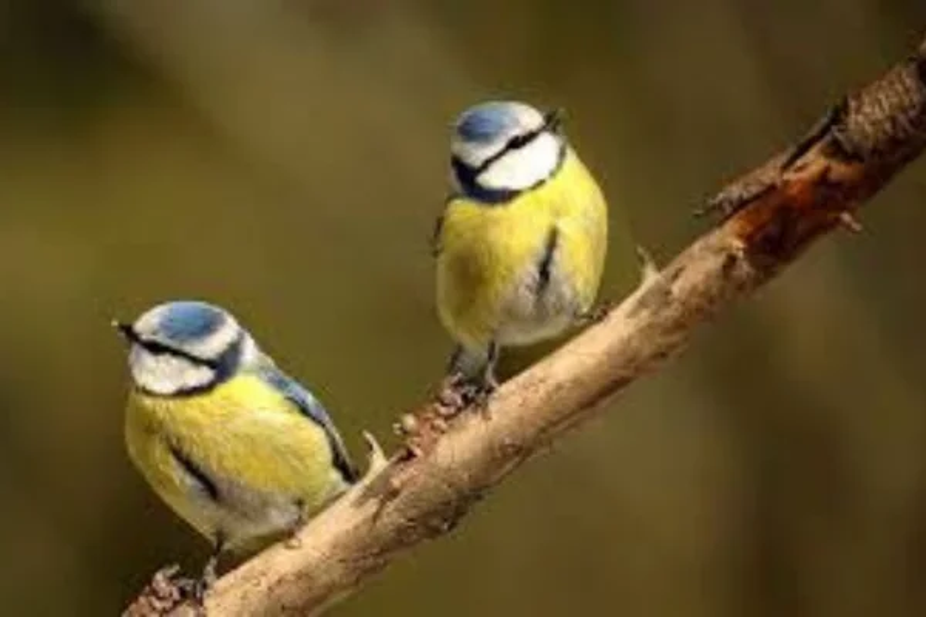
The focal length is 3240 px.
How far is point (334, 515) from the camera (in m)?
0.915
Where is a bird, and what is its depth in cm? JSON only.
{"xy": [516, 236], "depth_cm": 89.2}
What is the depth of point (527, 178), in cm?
89.5
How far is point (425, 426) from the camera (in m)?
0.905
